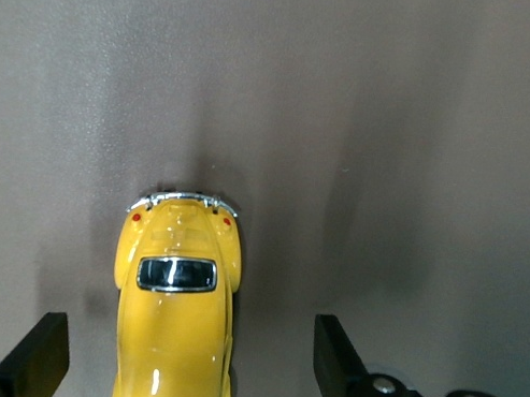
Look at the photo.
Question: Could you estimate how far the yellow beetle car is from the fingertips of the gripper? Answer in a sentence.
Answer: The yellow beetle car sits 4.1 cm from the gripper's fingertips.

